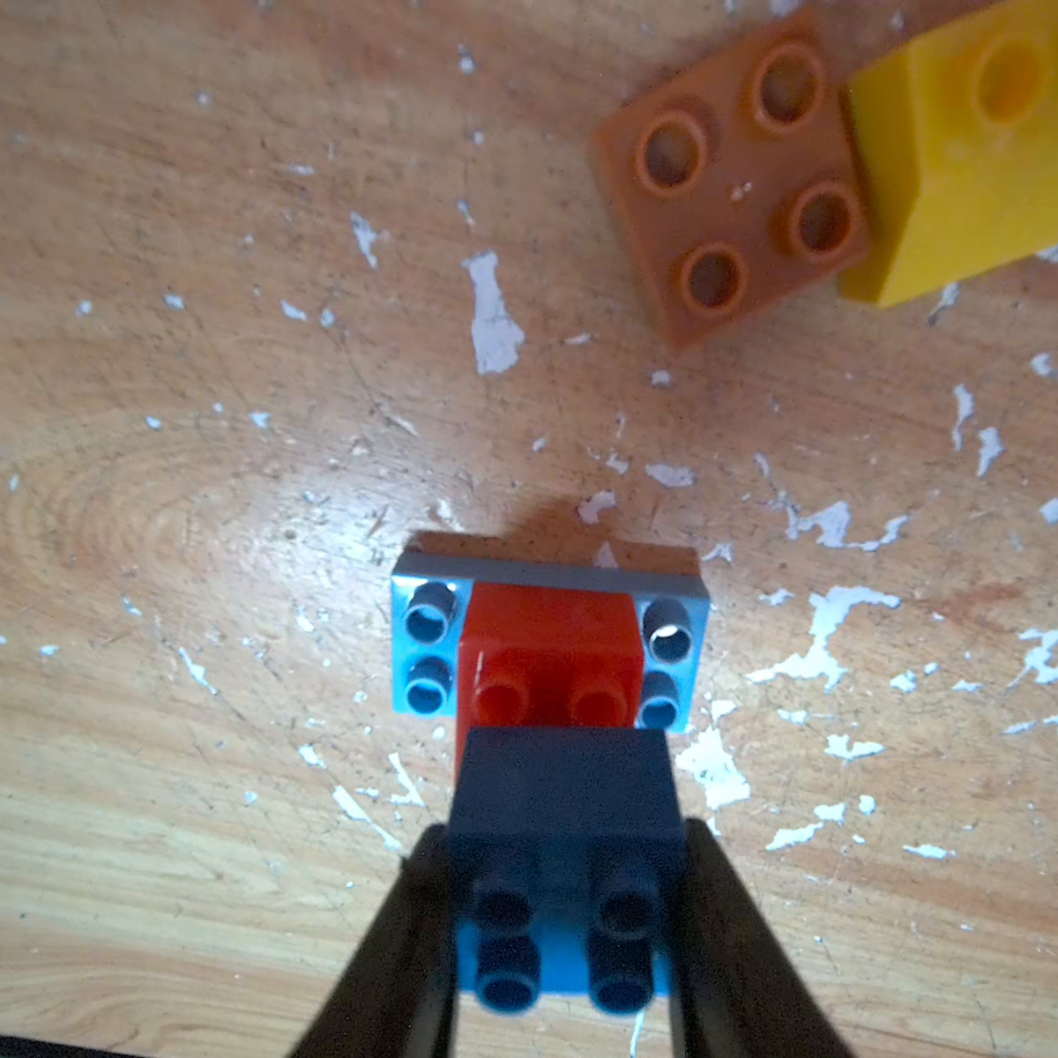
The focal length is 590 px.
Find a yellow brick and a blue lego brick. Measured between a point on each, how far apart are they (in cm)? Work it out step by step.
Yellow brick: at (1009, 115), depth ≈ 7.0 cm
Blue lego brick: at (562, 817), depth ≈ 7.9 cm
Difference in the image plane ≈ 9.7 cm
Depth difference = 7.9 - 7.0 = 0.9 cm
Total distance = √(difference in the image plane² + depth difference²) = √(9.7² + 0.9²) = 9.7 cm
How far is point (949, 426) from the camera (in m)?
0.117
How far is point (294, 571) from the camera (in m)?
0.125
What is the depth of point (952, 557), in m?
0.127
